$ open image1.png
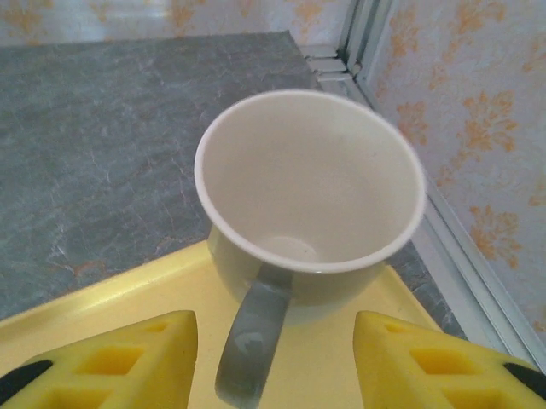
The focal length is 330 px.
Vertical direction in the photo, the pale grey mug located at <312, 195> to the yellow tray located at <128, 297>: down.
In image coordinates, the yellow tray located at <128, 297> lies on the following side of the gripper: left.
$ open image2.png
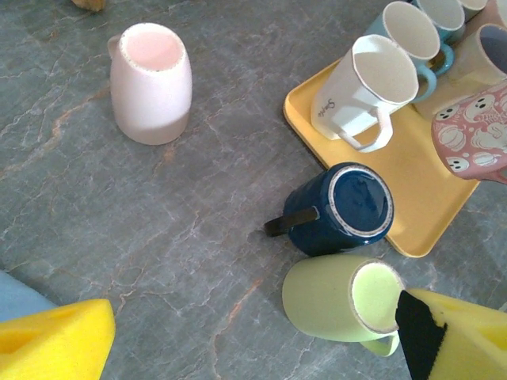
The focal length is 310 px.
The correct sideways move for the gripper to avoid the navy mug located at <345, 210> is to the left.
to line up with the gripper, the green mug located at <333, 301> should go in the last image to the left.
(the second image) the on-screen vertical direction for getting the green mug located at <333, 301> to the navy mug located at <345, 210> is up
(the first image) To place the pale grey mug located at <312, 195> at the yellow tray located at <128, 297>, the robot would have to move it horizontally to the left in the image.
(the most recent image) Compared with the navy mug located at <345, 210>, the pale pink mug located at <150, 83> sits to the left in the photo.
